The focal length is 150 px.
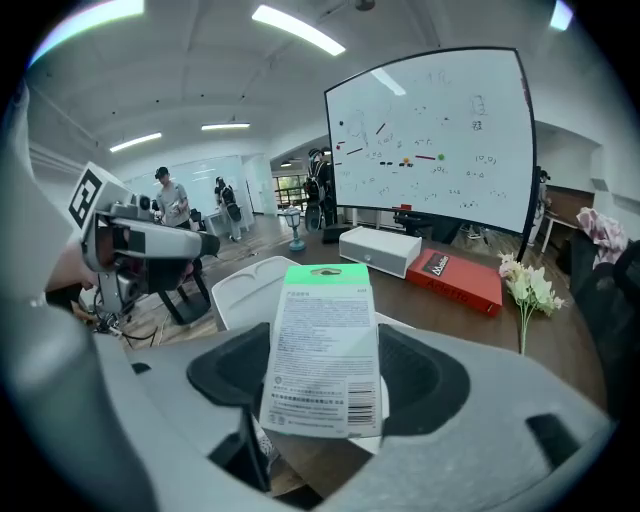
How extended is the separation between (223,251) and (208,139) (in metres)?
3.654

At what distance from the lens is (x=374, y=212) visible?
2984mm

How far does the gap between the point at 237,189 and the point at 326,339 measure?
5.468 metres

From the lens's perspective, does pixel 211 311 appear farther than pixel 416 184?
Yes

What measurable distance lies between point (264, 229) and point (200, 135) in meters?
3.609

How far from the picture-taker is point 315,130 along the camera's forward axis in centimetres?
314.6

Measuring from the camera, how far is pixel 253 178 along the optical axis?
189.12 inches

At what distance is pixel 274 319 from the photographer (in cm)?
21.8

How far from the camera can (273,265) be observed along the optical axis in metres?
0.372

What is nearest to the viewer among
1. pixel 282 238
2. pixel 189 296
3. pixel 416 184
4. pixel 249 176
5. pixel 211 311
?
pixel 416 184

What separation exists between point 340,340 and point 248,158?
20.136 feet

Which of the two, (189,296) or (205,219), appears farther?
(205,219)

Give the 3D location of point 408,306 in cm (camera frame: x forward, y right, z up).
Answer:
(30.3, 19.6, -12.3)

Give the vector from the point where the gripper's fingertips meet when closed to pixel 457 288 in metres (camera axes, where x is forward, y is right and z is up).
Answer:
(0.173, 0.327, -0.032)

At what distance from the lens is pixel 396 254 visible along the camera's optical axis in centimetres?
38.3

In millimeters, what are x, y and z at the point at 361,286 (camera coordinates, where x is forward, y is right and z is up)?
(105, 29, -25)

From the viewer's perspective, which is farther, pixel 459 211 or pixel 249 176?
pixel 249 176

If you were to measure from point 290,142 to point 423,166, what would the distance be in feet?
14.953

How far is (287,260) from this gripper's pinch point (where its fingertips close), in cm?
29.9

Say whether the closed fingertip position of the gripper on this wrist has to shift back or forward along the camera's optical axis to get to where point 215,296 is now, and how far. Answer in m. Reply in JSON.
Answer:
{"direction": "forward", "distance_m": 0.167}

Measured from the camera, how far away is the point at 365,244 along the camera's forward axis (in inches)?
18.05

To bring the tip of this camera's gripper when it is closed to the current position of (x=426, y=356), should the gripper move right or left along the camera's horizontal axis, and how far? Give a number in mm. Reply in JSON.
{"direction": "right", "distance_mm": 49}

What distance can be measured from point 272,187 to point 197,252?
549.5 cm

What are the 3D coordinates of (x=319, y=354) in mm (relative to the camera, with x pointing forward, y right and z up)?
(80, -1, -61)

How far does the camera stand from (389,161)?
29.35 inches

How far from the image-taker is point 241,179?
4.360 metres

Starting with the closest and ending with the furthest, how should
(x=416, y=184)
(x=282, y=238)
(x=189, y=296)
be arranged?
(x=416, y=184)
(x=189, y=296)
(x=282, y=238)
